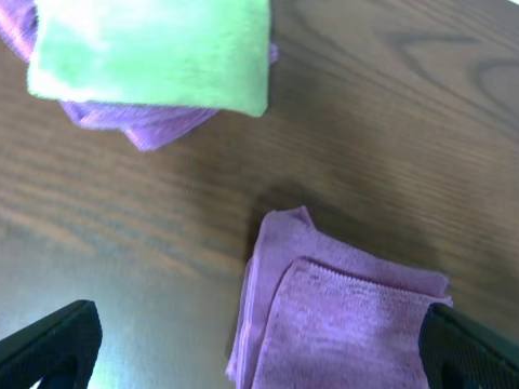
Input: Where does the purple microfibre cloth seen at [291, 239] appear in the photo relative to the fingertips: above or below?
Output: Above.
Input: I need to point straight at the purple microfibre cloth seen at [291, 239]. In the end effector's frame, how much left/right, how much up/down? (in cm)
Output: Right: 2 centimetres and down: 5 centimetres.
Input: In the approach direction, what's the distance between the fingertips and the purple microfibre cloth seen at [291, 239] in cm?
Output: 12 centimetres.
